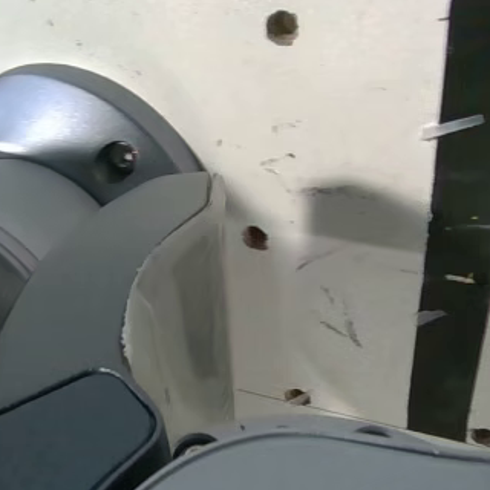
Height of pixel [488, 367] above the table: 0 centimetres
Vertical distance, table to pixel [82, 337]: 11 centimetres
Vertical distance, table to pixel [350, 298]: 0 centimetres
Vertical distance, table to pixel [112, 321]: 11 centimetres
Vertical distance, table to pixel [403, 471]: 12 centimetres
